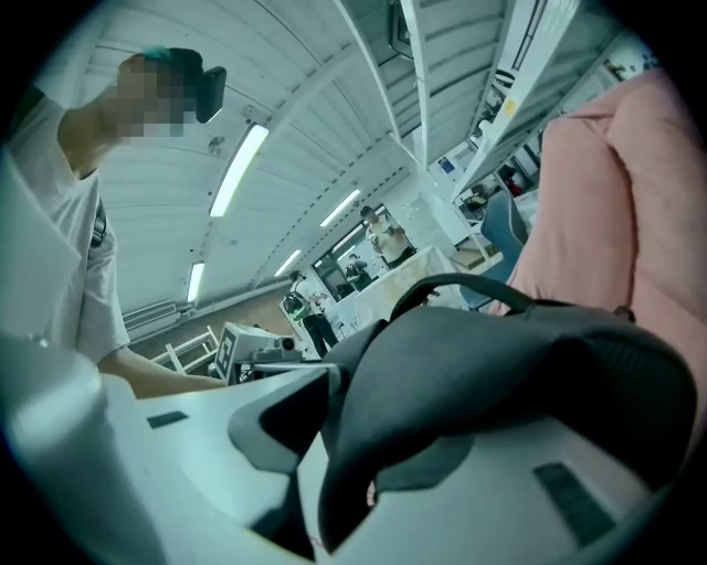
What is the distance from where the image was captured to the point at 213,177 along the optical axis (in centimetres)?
142.8

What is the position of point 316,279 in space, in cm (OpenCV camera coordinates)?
(-120.2, -13.4, 510.7)

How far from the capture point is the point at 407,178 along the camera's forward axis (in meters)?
3.85

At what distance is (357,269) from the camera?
13.223ft

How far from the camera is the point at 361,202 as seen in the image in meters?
4.37

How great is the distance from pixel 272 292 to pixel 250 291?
0.90m

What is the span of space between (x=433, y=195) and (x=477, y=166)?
3794mm

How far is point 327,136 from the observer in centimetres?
195.9

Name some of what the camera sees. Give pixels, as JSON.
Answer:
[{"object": "wide padded strap", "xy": [486, 375]}]

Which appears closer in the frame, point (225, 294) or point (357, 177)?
point (357, 177)

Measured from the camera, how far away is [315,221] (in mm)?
3960

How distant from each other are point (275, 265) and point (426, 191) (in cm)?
455.1

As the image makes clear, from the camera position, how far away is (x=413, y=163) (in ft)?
12.05

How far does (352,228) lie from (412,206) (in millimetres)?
1732

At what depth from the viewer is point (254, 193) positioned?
214.6cm

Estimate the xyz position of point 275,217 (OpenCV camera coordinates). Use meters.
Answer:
(-1.594, -1.330, 3.032)

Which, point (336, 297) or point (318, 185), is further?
point (336, 297)

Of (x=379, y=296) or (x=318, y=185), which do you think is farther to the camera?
(x=318, y=185)
